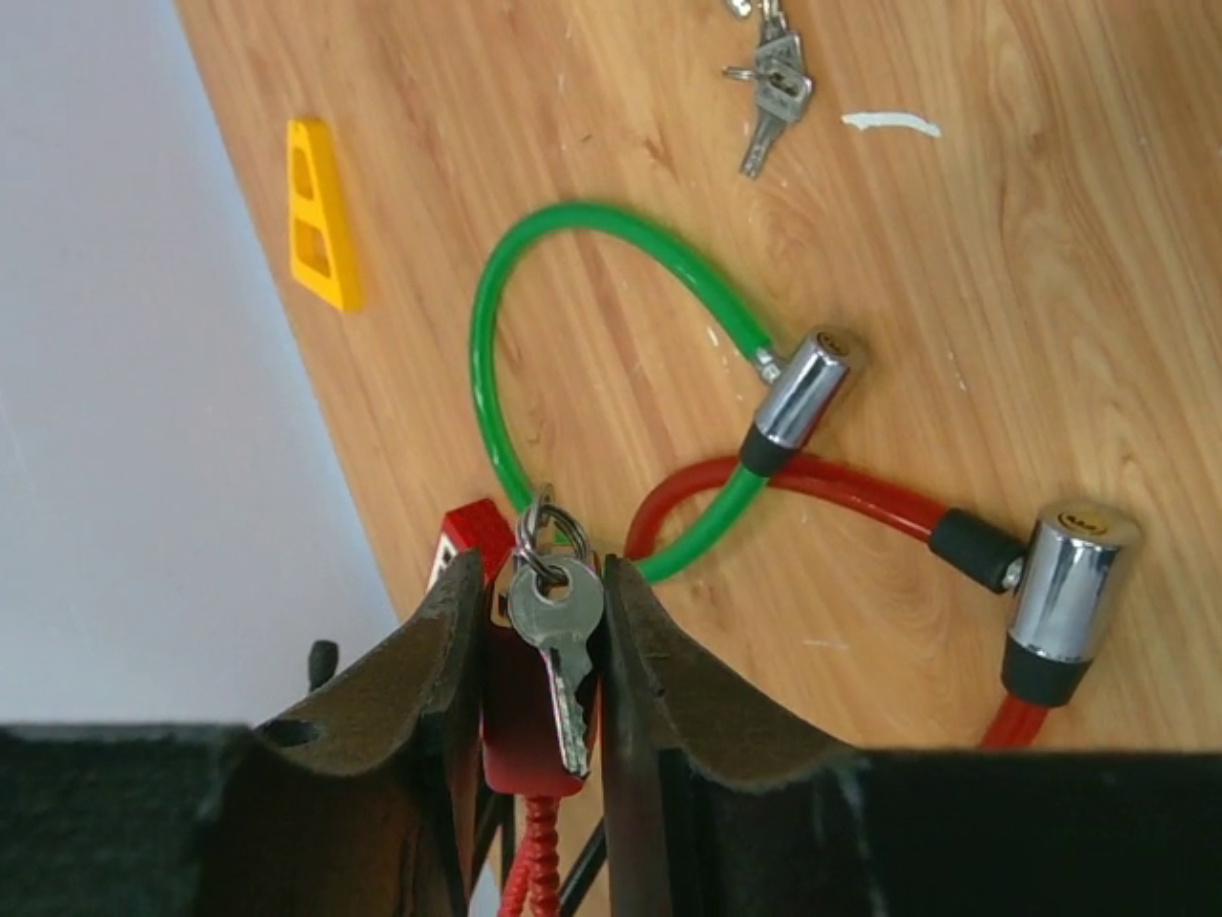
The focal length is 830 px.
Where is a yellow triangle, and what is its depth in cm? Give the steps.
Position in the image: (317, 224)
Opposite edges: (295, 121), (332, 305)
Apparent size = √((332 − 295)² + (305 − 121)²) = 188 px
Physical size ≈ 12.7 cm
Distance from the camera = focal length × physical size / apparent size = 830 × 12.7 / 188 = 56.1 cm
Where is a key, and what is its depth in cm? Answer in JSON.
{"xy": [554, 621], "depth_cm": 12.6}
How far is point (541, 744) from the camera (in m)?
0.130
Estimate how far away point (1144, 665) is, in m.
0.233
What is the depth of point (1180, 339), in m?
0.203
